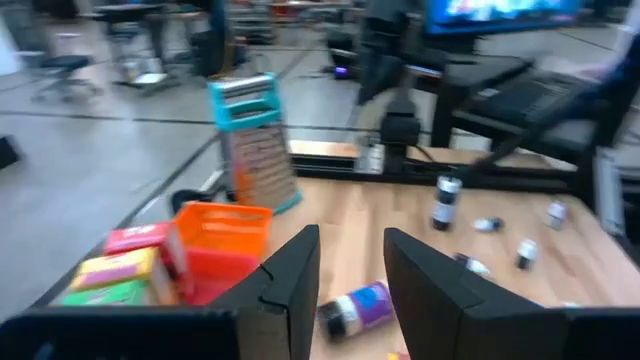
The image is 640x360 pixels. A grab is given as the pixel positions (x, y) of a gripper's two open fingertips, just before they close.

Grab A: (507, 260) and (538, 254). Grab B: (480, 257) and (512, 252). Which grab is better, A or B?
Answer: A

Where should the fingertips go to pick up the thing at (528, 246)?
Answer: [[511, 252], [538, 266]]

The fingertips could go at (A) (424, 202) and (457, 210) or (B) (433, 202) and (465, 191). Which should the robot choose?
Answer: B

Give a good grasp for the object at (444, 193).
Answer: [[431, 192], [463, 199]]

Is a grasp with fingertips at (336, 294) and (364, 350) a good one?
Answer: Yes

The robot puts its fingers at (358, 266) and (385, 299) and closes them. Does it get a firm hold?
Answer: No

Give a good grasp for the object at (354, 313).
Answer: [[336, 295], [375, 343]]

